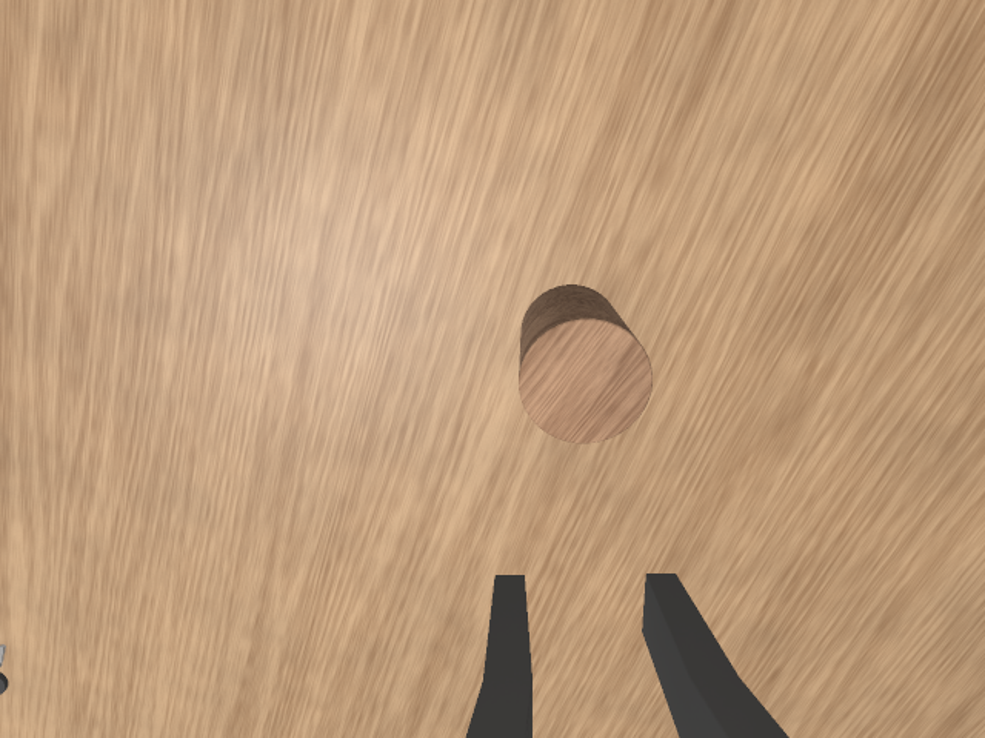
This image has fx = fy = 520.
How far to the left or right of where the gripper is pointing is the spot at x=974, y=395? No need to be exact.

Something like 22 centimeters right.

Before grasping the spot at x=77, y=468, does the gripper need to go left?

Yes

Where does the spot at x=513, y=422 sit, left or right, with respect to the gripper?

The spot at x=513, y=422? left.

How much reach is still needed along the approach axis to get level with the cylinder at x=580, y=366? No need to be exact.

8 centimeters ahead.

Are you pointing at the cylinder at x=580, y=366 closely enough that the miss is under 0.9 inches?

No

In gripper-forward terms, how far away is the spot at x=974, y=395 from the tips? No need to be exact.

The spot at x=974, y=395: 15 centimeters.

